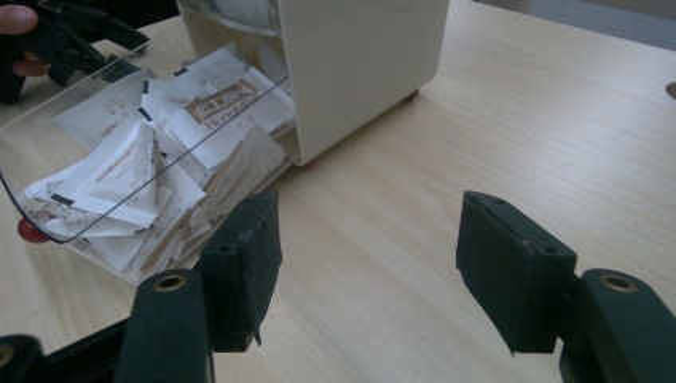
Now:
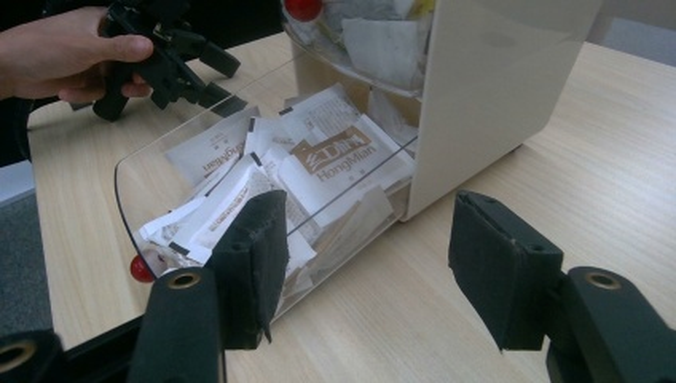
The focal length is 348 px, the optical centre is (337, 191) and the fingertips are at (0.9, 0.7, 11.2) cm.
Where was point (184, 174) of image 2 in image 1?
[80, 140]
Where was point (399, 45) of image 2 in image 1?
out of view
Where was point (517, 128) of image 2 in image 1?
[405, 76]
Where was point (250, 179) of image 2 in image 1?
[139, 133]
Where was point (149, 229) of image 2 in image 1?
[34, 188]
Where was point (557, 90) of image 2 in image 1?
[438, 38]
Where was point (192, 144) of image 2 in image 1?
[83, 109]
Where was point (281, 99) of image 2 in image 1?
[178, 63]
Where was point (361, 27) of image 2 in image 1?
out of view
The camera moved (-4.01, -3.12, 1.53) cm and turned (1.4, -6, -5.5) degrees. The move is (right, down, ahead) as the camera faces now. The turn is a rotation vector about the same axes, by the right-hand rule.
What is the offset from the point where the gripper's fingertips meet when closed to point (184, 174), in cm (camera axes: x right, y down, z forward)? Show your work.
In image 1: (80, 140)
Lens distortion: small
Corrected for the turn = (80, 140) rotated by (-1.4, 6, 5.5) degrees = (138, 131)
Shift in x = 138 - 184 = -46 px
Pixels from centre = 138 - 337 = -199 px
Depth = (focal length × move right - pixels from centre × move ahead) / shift = (348 × (-4.01) - (-199) × 1.53) / (-46) = (-1395.48 - (-304.47)) / (-46) = -1091.01 / (-46) = 23.7 cm
Right of the camera = (x - centre x) × depth / focal length = (184 - 337) × 23.7 / 348 = -10.4 cm
Down from the camera = (y - centre y) × depth / focal length = (174 - 191) × 23.7 / 348 = -1.2 cm
From the fingertips = (right, down, depth) - fingertips = (-10.4, -1.2, 23.7) - (0.9, 0.7, 11.2) = (-11.3, -1.9, 12.5) cm
Is that point where the fingertips would close? no
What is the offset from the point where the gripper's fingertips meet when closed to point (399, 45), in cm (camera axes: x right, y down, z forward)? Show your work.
In image 1: out of view, so can't triangulate
Estimated depth ≈ 14.4 cm
Right of the camera = (x - centre x) × depth / focal length = (399 - 337) × 14.4 / 348 = 2.6 cm
Down from the camera = (y - centre y) × depth / focal length = (45 - 191) × 14.4 / 348 = -6.0 cm
From the fingertips = (right, down, depth) - fingertips = (2.6, -6.0, 14.4) - (0.9, 0.7, 11.2) = (1.7, -6.7, 3.2) cm
Is that point where the fingertips would close? no
